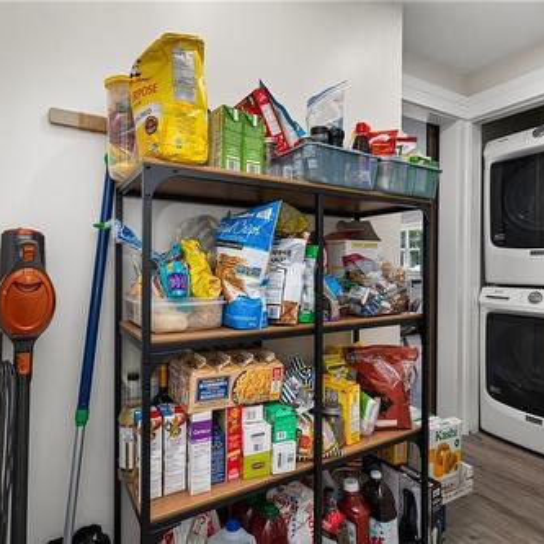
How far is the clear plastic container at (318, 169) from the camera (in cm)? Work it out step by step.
Opposite edges: (274, 158), (377, 175)
Real size ≈ 33.7 cm
Apparent size = √((377 − 274)² + (175 − 158)²) = 104 px
Focal length ≈ 400 px
Distance = focal length × real size / apparent size = 400 × 33.7 / 104 = 129.6 cm
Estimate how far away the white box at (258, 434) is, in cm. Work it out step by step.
Opposite edges: (256, 418), (256, 454)
Real size ≈ 10.4 cm
Apparent size = 454 − 418 = 36 px
Distance = focal length × real size / apparent size = 400 × 10.4 / 36 = 115.6 cm
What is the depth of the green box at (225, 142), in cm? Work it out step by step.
Opposite edges: (225, 105), (225, 170)
Real size ≈ 18.6 cm
Apparent size = 170 − 105 = 65 px
Distance = focal length × real size / apparent size = 400 × 18.6 / 65 = 114.5 cm
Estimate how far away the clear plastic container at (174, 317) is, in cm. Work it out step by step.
Opposite edges: (123, 314), (222, 317)
Real size ≈ 27.2 cm
Apparent size = √((222 − 123)² + (317 − 314)²) = 99 px
Distance = focal length × real size / apparent size = 400 × 27.2 / 99 = 109.9 cm
